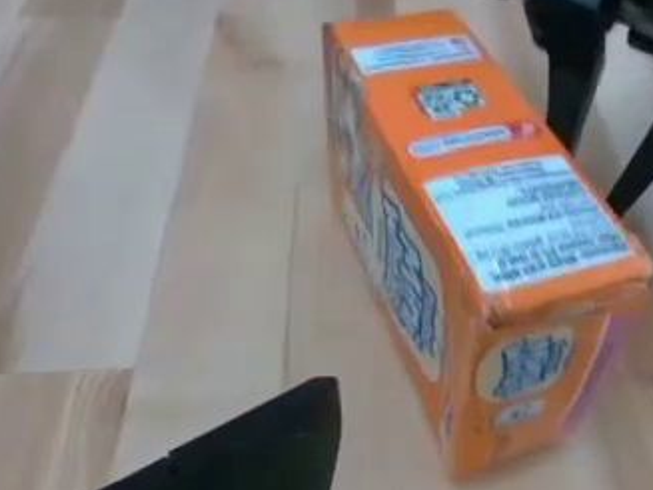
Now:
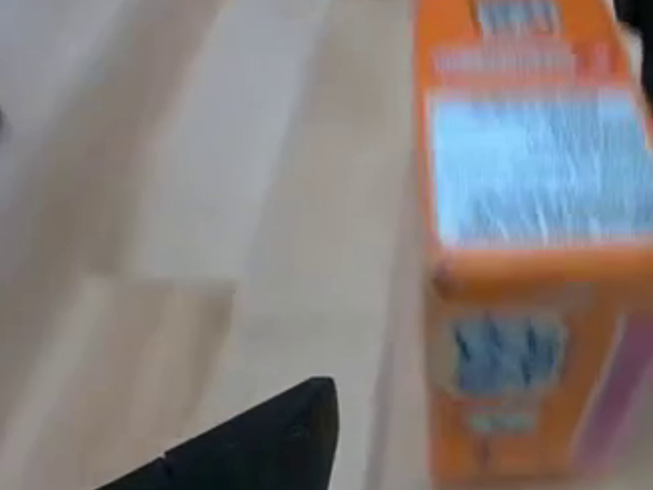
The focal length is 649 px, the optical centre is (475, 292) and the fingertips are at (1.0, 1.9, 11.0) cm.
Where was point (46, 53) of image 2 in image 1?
out of view
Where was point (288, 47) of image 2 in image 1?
[167, 126]
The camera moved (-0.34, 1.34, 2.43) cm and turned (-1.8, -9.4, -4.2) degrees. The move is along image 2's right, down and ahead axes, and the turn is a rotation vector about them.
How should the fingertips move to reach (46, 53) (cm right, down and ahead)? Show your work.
Match in image 1: out of view, so can't triangulate
Depth by eye ≈ 25.9 cm
Right of the camera ≈ -17.3 cm
Down from the camera ≈ -9.7 cm
Offset = (right, down, depth) - fingertips = (-17.3, -9.7, 25.9) - (1.0, 1.9, 11.0) = (-18.3, -11.6, 14.9) cm
If I closed now, would that point be between the fingertips? no
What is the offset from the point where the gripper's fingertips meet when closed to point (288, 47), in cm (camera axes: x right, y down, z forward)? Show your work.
Match in image 1: (167, 126)
Lens distortion: small
Corrected for the turn = (167, 126) rotated by (1.8, 9.4, 4.2) degrees = (300, 97)
Parallax in y = 97 - 47 = 50 px
Pixels from centre = 97 - 292 = -195 px
Depth = (focal length × move down - pixels from centre × move ahead) / parallax = (649 × 1.34 - (-195) × 2.43) / 50 = (869.66 - (-473.85)) / 50 = 1343.51 / 50 = 26.9 cm
Right of the camera = (x - centre x) × depth / focal length = (288 - 475) × 26.9 / 649 = -7.8 cm
Down from the camera = (y - centre y) × depth / focal length = (47 - 292) × 26.9 / 649 = -10.2 cm
Offset = (right, down, depth) - fingertips = (-7.8, -10.2, 26.9) - (1.0, 1.9, 11.0) = (-8.8, -12.1, 15.9) cm
If I closed now, would that point be between the fingertips? no
